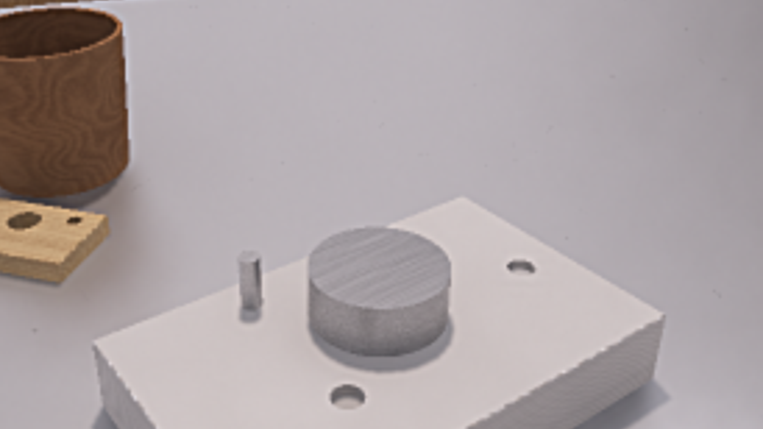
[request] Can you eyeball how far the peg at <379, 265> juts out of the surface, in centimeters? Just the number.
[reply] 2.0
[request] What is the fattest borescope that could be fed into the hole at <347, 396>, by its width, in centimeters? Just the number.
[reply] 1.1
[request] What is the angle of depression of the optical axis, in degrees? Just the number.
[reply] 31
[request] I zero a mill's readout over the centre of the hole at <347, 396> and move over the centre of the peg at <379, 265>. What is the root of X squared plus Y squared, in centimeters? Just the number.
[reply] 4.5
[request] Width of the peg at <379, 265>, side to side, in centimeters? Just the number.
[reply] 4.9
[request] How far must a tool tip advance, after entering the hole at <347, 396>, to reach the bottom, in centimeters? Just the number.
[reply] 0.4
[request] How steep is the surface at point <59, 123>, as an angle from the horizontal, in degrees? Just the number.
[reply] 86
